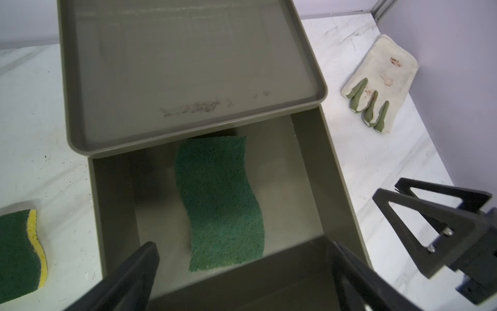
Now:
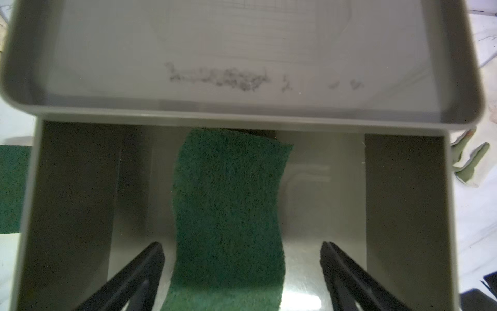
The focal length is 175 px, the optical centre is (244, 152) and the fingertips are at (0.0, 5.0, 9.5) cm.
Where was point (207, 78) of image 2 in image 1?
[185, 110]
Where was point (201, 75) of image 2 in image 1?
[181, 109]
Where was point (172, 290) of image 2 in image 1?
[194, 249]
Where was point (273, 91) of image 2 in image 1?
[223, 108]
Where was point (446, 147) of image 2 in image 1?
[321, 112]
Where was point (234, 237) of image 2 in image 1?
[225, 202]
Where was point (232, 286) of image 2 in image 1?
[232, 233]
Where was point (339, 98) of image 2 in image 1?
[259, 102]
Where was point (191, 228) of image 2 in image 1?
[196, 205]
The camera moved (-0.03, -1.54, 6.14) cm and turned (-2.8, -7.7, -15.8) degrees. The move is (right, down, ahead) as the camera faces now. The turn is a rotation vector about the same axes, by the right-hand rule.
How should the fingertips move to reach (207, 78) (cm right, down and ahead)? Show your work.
In image 1: (185, 110)
Lens distortion: small, but non-square pixels can throw off triangulation
Depth by eye ~ 7.7 cm
Right of the camera ~ -1.6 cm
Down from the camera ~ -3.1 cm
Offset = (right, down, depth) - fingertips = (-1.6, -3.1, 7.7) - (0.0, 5.0, 9.5) = (-1.6, -8.1, -1.8) cm
Between the fingers? no
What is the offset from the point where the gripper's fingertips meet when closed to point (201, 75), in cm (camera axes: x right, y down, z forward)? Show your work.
In image 1: (181, 109)
Lens distortion: small
Corrected for the turn = (181, 109) rotated by (2.8, 7.7, 15.8) degrees = (220, 89)
Parallax in x = 220 - 201 = 19 px
Pixels from centre = 220 - 244 = -24 px
Depth = (focal length * move right - pixels from centre * move ahead) / parallax = (175 * (-0.03) - (-24) * 6.14) / 19 = (-5.25 - (-147.36)) / 19 = 142.11 / 19 = 7.5 cm
Right of the camera ~ -1.8 cm
Down from the camera ~ -3.1 cm
Offset = (right, down, depth) - fingertips = (-1.8, -3.1, 7.5) - (0.0, 5.0, 9.5) = (-1.8, -8.1, -2.0) cm
Between the fingers? no
